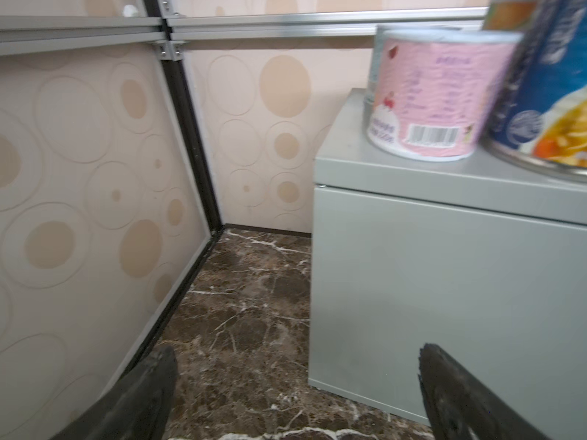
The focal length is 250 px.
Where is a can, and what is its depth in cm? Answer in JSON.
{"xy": [441, 73], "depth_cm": 13.2}
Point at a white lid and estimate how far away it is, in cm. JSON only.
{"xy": [429, 36], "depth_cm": 12.8}
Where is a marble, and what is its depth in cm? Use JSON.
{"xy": [235, 333], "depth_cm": 44.5}
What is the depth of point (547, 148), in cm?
13.9
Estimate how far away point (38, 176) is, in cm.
29.5
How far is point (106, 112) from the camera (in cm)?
37.1
